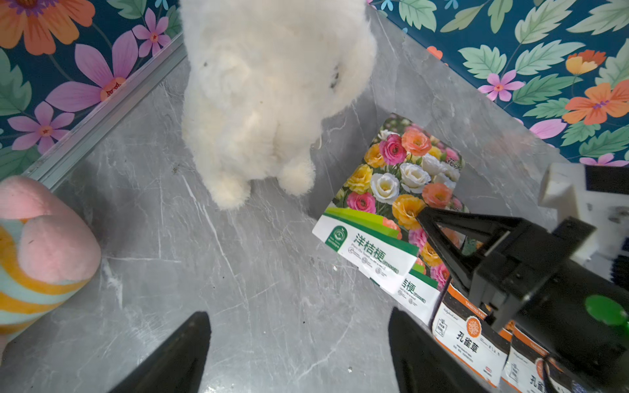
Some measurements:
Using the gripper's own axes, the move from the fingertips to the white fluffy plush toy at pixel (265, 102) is 1.9 cm to the left, 7.9 cm up and 5.1 cm forward.
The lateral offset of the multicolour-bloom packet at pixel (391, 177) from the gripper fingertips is 10.1 cm to the right.
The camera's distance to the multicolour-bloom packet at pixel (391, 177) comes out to 25.6 cm.
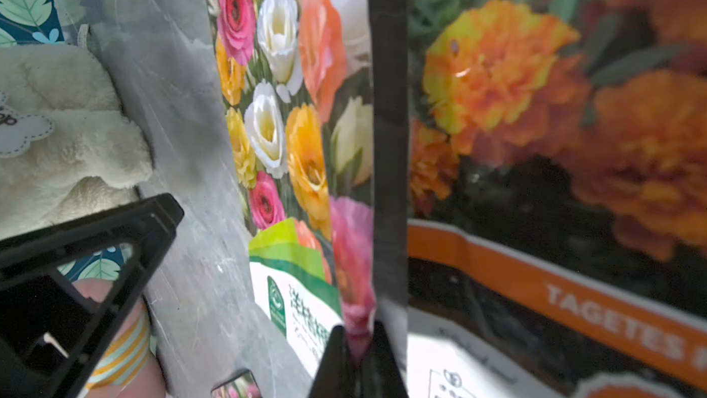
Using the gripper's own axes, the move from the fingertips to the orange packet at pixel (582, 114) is 3.9 cm to the right, 6.6 cm up and 0.4 cm back.
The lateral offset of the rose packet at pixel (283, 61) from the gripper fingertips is 2.4 cm to the left.
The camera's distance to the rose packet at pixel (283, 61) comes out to 10.8 cm.
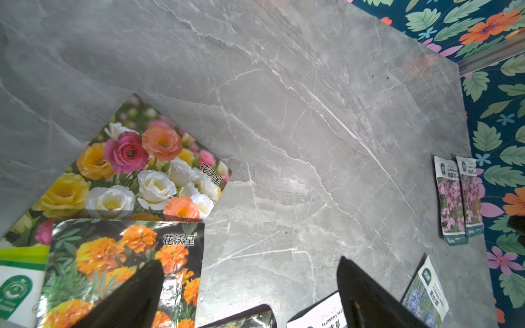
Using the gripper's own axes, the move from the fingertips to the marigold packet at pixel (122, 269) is 10.8 cm to the left, 5.2 cm down and 3.5 cm forward.
